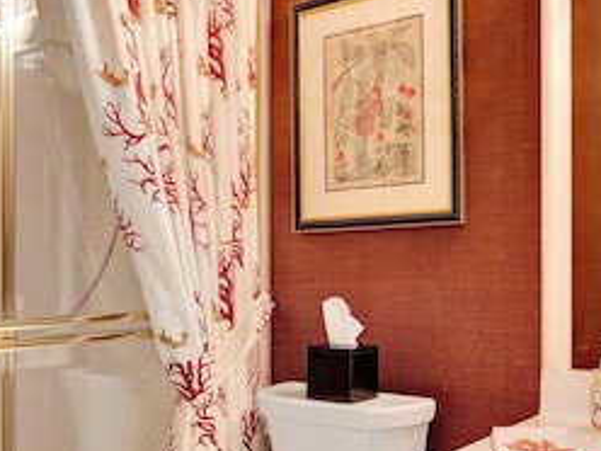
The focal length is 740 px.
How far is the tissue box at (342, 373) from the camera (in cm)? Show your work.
Endpoints: (305, 373), (379, 373)
True span ≈ 17.8 cm
Span in the image = 379 - 305 = 74 px
Distance from the camera = focal length × true span / span in the image = 740 × 17.8 / 74 = 178.0 cm
